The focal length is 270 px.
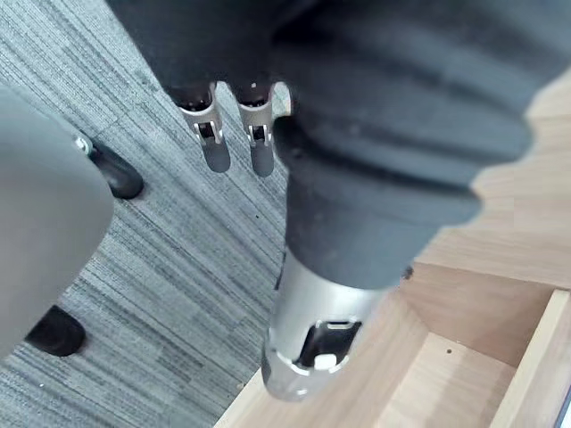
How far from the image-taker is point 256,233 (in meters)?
0.652

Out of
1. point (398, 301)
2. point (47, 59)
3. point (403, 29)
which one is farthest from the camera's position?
point (398, 301)

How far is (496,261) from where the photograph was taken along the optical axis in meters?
0.421

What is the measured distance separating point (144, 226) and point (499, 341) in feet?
2.529

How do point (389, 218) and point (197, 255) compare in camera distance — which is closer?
point (389, 218)

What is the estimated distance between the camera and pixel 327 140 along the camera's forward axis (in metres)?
0.042

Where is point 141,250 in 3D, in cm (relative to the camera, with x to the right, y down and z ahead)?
(-30.5, 5.9, 54.6)

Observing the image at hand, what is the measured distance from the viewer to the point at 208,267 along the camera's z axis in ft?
1.982

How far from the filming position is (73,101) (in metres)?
0.489

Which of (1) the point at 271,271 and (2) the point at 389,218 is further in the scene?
(1) the point at 271,271

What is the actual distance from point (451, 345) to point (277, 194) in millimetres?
628

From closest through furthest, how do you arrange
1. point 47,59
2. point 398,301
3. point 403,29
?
point 403,29, point 47,59, point 398,301

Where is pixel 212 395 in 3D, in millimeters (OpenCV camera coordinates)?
(-183, 399, 617)

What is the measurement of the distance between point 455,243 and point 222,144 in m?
0.444

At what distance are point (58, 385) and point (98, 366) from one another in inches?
2.68

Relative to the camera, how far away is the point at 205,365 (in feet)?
1.995

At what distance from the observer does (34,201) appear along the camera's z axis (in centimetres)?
10.2

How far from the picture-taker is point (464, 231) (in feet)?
1.421

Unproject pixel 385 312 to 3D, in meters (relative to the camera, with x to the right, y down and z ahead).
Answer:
(0.249, 0.247, 0.727)

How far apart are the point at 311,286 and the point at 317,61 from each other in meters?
0.043

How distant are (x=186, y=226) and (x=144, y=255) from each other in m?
0.097

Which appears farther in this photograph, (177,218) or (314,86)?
(177,218)

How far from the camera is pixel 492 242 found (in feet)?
1.331
